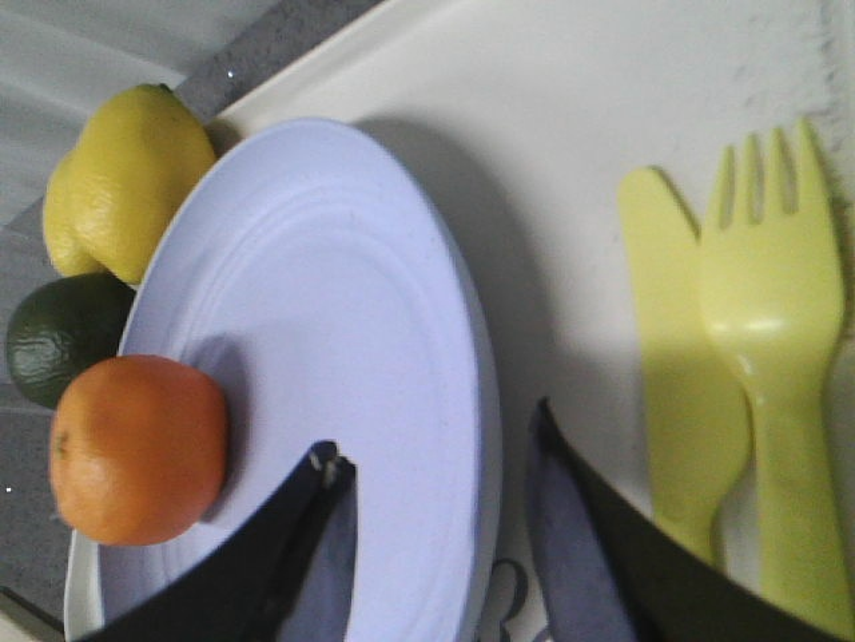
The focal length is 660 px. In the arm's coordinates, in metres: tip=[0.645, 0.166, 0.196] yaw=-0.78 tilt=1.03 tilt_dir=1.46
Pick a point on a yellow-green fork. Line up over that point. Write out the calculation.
Yellow-green fork: at (768, 309)
Going straight down, the gripper lands at: (614, 502)
Error right in the picture ≈ 0.043 m
Error up in the picture ≈ 0.033 m
Picture right, in the arm's axes = (cos(yaw), sin(yaw)) = (cos(-0.78), sin(-0.78)) = (0.711, -0.703)
Picture up, in the arm's axes = (-sin(yaw), cos(yaw)) = (0.703, 0.711)
Move = error right × picture right + error up × picture up = 0.043 × (0.711, -0.703) + 0.033 × (0.703, 0.711) = (0.054, -0.007) m
Target = tip + move = (0.645, 0.166) + (0.054, -0.007) = (0.699, 0.159) m
Distance to move = √(0.054² + (-0.007)²) = 0.054 m
Lined up before moving (within 0.02 m)? 0.054 ≥ 0.02, so no
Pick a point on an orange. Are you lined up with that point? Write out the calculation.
Orange: at (134, 448)
Going straight down, the gripper lands at: (614, 502)
Error right in the picture ≈ -0.152 m
Error up in the picture ≈ 0.027 m
Picture right, in the arm's axes = (cos(yaw), sin(yaw)) = (cos(-0.78), sin(-0.78)) = (0.711, -0.703)
Picture up, in the arm's axes = (-sin(yaw), cos(yaw)) = (0.703, 0.711)
Move = error right × picture right + error up × picture up = -0.152 × (0.711, -0.703) + 0.027 × (0.703, 0.711) = (-0.089, 0.126) m
Target = tip + move = (0.645, 0.166) + (-0.089, 0.126) = (0.556, 0.292) m
Distance to move = √((-0.089)² + 0.126²) = 0.154 m
Lined up (within 0.02 m)? 0.154 ≥ 0.02, so no
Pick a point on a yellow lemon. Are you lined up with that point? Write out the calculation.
Yellow lemon: at (128, 174)
Going straight down, the gripper lands at: (614, 502)
Error right in the picture ≈ -0.177 m
Error up in the picture ≈ 0.146 m
Picture right, in the arm's axes = (cos(yaw), sin(yaw)) = (cos(-0.78), sin(-0.78)) = (0.711, -0.703)
Picture up, in the arm's axes = (-sin(yaw), cos(yaw)) = (0.703, 0.711)
Move = error right × picture right + error up × picture up = -0.177 × (0.711, -0.703) + 0.146 × (0.703, 0.711) = (-0.023, 0.228) m
Target = tip + move = (0.645, 0.166) + (-0.023, 0.228) = (0.622, 0.394) m
Distance to move = √((-0.023)² + 0.228²) = 0.229 m
Lined up (within 0.02 m)? 0.229 ≥ 0.02, so no
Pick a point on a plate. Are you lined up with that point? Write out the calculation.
Plate: at (319, 360)
Going straight down, the gripper lands at: (614, 502)
Error right in the picture ≈ -0.111 m
Error up in the picture ≈ 0.059 m
Picture right, in the arm's axes = (cos(yaw), sin(yaw)) = (cos(-0.78), sin(-0.78)) = (0.711, -0.703)
Picture up, in the arm's axes = (-sin(yaw), cos(yaw)) = (0.703, 0.711)
Move = error right × picture right + error up × picture up = -0.111 × (0.711, -0.703) + 0.059 × (0.703, 0.711) = (-0.037, 0.120) m
Target = tip + move = (0.645, 0.166) + (-0.037, 0.120) = (0.608, 0.286) m
Distance to move = √((-0.037)² + 0.120²) = 0.126 m
Lined up (within 0.02 m)? 0.126 ≥ 0.02, so no
